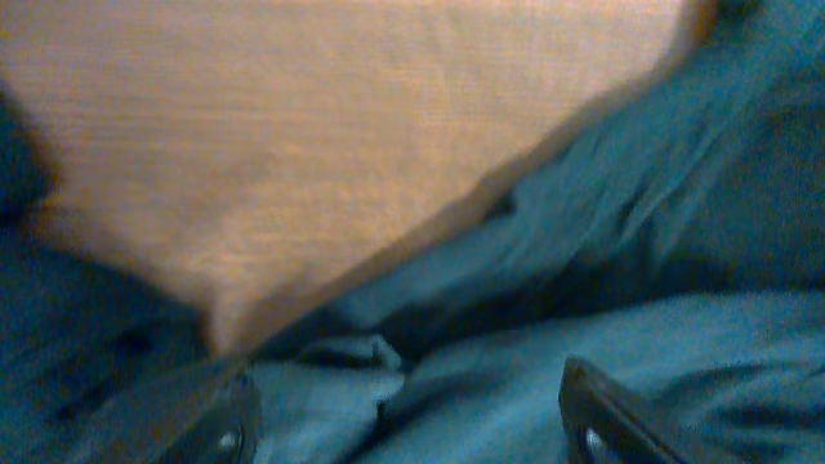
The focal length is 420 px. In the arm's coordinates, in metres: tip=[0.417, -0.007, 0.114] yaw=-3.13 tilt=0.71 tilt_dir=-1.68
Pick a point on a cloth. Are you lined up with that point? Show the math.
Cloth: at (640, 264)
Spot straight below the gripper: (388, 361)
Error right in the picture: about 0.144 m
Error up in the picture: about 0.051 m
Picture right, in the arm's axes = (cos(yaw), sin(yaw)) = (cos(-3.13), sin(-3.13)) = (-1.000, -0.012)
Picture up, in the arm's axes = (-sin(yaw), cos(yaw)) = (0.012, -1.000)
Move = error right * picture right + error up * picture up = 0.144 * (-1.000, -0.012) + 0.051 * (0.012, -1.000) = (-0.143, -0.053) m
New position = tip + move = (0.417, -0.007) + (-0.143, -0.053) = (0.274, -0.060) m
Length of the move = sqrt((-0.143)^2 + (-0.053)^2) = 0.153 m
Lined up (within 0.02 m)? 0.153 >= 0.02, so no
